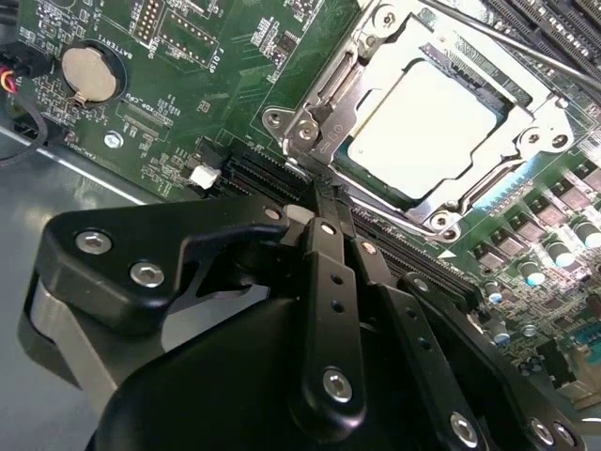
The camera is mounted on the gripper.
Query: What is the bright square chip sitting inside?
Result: A metal socket frame
Query: What's the length of the vector from the pale silver cpu located at <423, 127> to the thin metal lever rod located at <526, 49>, in cm?
Result: 4.0
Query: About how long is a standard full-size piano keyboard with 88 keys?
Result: It is about 1.2 metres long.
Query: What's the distance between the coin battery located at <89, 76> and the spot at pixel <358, 301>, in cm?
Result: 12.5
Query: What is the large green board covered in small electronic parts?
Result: A computer motherboard
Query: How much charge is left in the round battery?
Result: I can't tell its remaining charge from a photo.
